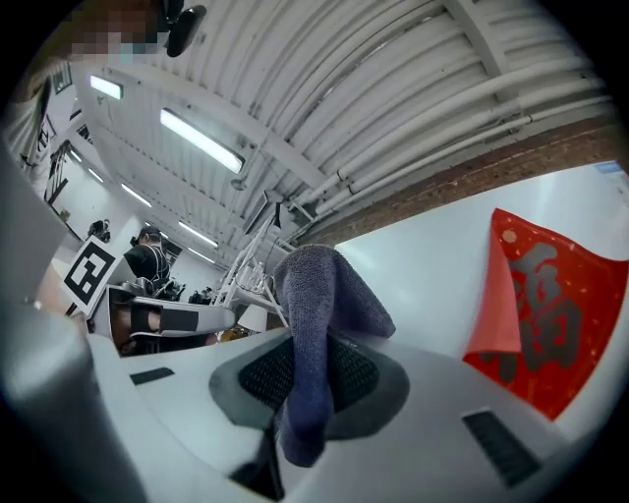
please estimate depth for the point at (x=257, y=302)
[centimeters] Round it. 99
How far is the point at (x=306, y=179) from me, looking through this camera (centimeters)? Round it. 148
From where this photo was taken, how far away is the point at (x=283, y=236) (centimeters)? Round it. 232
So is the point at (x=426, y=247) further from the camera than 33 cm, would you say? Write 1 for yes and 0 for no. 0
Give me the range from the camera to the point at (x=378, y=168). [centimeters] Round it. 100
Is the point at (x=384, y=221) less than 50 cm out from the lens? Write 1 for yes and 0 for no. 0
Calculate the distance from the point at (x=306, y=179) to the point at (x=378, y=168). [centimeters] Round it. 77
Give the depth of the point at (x=250, y=281) relative to the camera. [centimeters] Round it. 101
